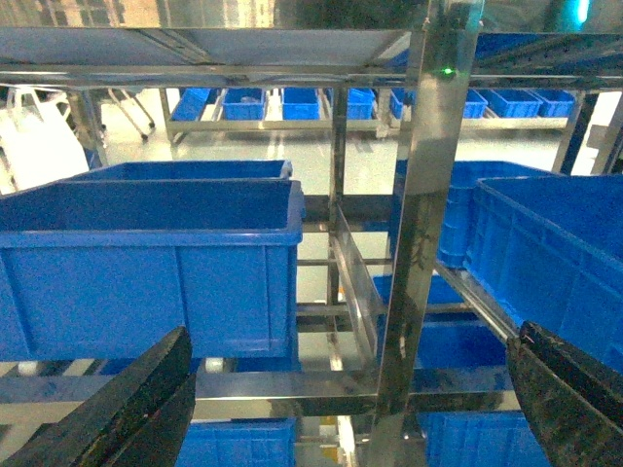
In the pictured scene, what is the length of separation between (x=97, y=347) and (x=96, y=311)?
5.3 centimetres

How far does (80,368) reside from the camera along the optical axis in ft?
1.661

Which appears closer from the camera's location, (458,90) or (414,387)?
(458,90)

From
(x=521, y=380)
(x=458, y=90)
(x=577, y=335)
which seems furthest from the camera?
(x=577, y=335)

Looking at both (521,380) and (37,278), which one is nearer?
(521,380)

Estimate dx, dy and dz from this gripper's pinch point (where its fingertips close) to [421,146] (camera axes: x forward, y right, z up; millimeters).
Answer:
(201, 68, 97)

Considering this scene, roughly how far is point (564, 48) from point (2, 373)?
0.763 m

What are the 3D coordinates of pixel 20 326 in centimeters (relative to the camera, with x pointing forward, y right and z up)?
(46.1, -35.4, -9.8)

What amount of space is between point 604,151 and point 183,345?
126.1cm

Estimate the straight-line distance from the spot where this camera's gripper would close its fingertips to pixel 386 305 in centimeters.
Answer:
29.9

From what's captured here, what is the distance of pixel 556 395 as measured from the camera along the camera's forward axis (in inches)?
3.29

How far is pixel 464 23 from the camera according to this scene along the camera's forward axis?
261mm

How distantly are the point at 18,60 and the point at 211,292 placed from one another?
1.244ft

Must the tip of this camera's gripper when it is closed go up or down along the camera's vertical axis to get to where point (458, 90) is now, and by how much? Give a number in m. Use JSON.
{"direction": "up", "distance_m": 0.133}

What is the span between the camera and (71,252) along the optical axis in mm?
434

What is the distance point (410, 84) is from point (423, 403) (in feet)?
1.160

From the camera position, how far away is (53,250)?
0.433 m

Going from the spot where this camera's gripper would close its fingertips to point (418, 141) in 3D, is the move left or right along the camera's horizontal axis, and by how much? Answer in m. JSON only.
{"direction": "right", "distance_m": 0.065}

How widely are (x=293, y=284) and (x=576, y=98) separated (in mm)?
953

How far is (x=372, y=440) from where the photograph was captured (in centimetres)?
49.6

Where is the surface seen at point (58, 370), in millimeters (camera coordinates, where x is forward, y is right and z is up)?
(496, -333, -161)

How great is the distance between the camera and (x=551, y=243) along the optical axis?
48.1cm

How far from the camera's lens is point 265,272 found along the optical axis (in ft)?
1.460

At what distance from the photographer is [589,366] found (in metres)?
0.077

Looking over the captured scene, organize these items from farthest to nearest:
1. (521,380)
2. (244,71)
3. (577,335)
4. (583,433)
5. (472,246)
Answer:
(472,246)
(244,71)
(577,335)
(521,380)
(583,433)

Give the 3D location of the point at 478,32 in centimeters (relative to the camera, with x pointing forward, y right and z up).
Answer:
(26.6, 10.7, 14.4)

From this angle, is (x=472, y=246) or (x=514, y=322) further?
(x=472, y=246)
